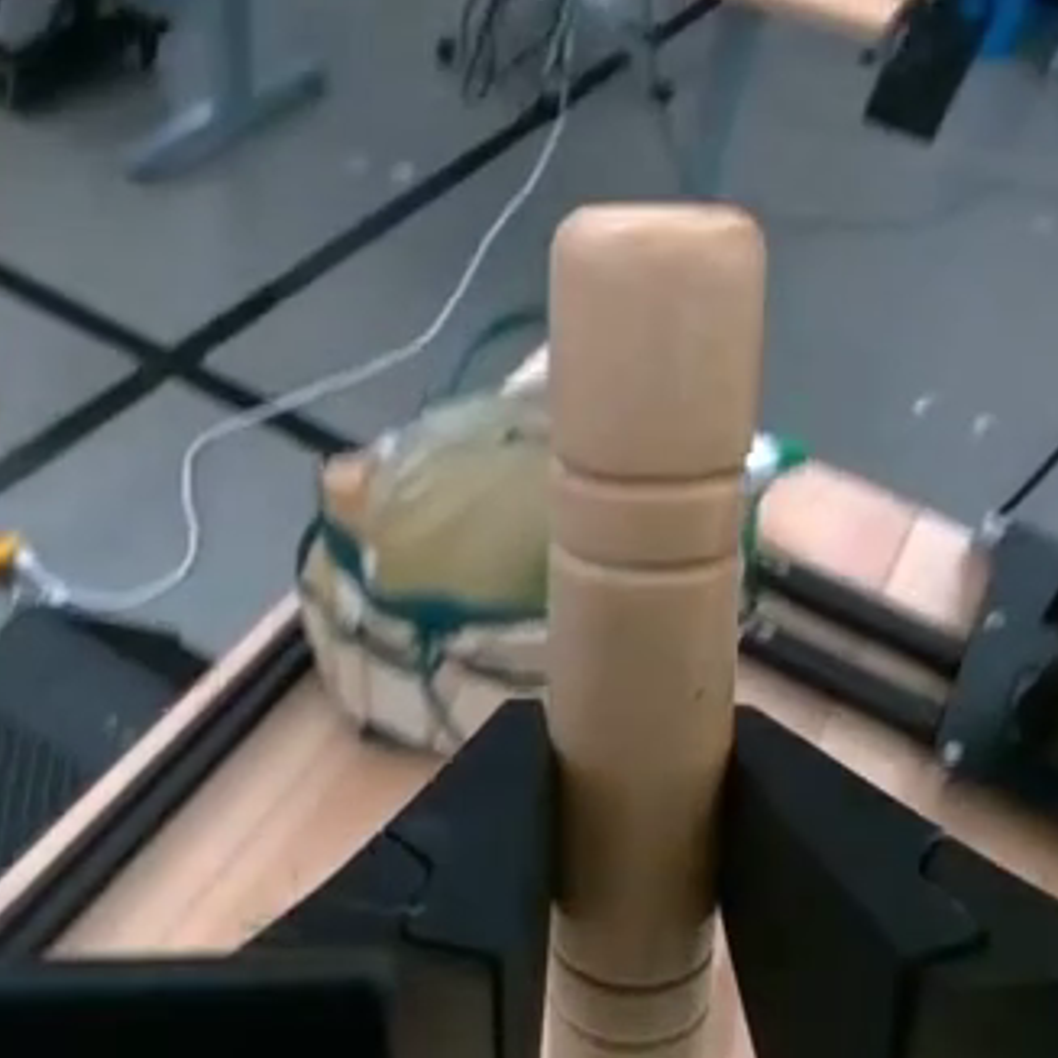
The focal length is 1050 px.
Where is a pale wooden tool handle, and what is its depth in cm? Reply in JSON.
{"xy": [655, 263], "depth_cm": 7.7}
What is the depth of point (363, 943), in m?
0.060
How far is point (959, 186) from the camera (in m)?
3.001
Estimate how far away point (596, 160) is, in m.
2.805
